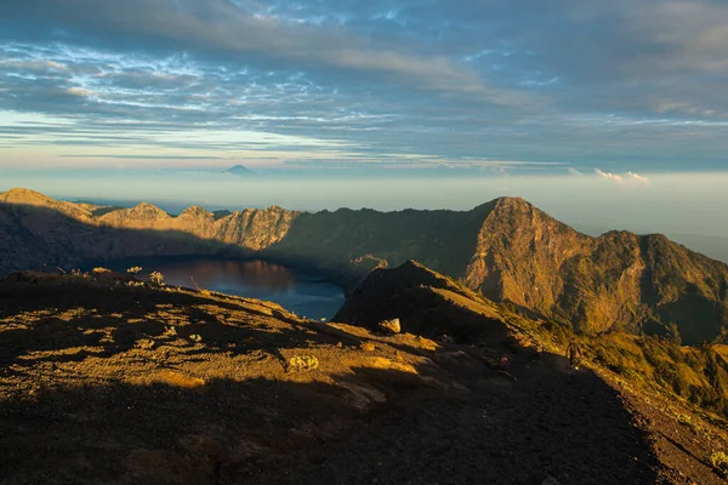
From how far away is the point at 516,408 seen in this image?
29.8 meters

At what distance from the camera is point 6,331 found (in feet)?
79.7

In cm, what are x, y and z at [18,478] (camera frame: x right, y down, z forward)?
(-943, 645, 1118)

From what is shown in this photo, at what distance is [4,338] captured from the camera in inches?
909

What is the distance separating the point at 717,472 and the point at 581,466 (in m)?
8.70

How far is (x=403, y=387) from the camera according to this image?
2834cm

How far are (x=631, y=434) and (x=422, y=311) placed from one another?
5276cm

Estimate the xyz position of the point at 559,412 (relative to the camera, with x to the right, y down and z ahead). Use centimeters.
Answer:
(1408, 1225, 2939)

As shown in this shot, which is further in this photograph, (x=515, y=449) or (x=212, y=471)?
(x=515, y=449)

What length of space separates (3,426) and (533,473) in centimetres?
2119

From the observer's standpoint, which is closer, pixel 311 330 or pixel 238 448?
pixel 238 448

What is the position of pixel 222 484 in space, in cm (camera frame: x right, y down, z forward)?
(-485, 831, 1405)

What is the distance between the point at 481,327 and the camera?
62875 mm

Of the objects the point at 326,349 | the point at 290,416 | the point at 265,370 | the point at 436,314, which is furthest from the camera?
the point at 436,314

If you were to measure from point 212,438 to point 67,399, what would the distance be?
19.3ft

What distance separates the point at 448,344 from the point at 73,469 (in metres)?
39.1

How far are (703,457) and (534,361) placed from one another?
1962 centimetres

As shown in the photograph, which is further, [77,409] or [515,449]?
[515,449]

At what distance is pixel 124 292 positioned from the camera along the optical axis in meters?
38.1

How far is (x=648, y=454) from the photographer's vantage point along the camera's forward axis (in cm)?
2191

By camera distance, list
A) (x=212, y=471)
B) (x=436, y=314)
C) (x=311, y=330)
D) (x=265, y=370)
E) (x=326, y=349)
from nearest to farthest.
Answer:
(x=212, y=471)
(x=265, y=370)
(x=326, y=349)
(x=311, y=330)
(x=436, y=314)

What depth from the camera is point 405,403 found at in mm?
26016

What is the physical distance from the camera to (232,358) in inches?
942
